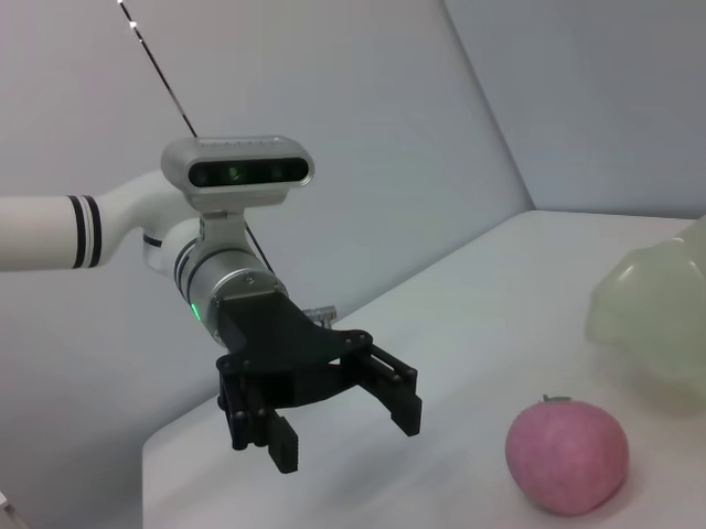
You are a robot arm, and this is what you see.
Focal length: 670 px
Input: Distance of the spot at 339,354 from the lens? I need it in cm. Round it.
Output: 37 centimetres.
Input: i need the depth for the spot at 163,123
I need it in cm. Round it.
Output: 78 centimetres.
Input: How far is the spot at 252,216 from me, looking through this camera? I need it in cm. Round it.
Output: 83 centimetres.
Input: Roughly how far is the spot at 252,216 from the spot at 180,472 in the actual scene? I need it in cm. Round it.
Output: 31 centimetres.
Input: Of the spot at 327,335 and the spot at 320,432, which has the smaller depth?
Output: The spot at 327,335.
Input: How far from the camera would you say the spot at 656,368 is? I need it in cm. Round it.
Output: 41 centimetres.
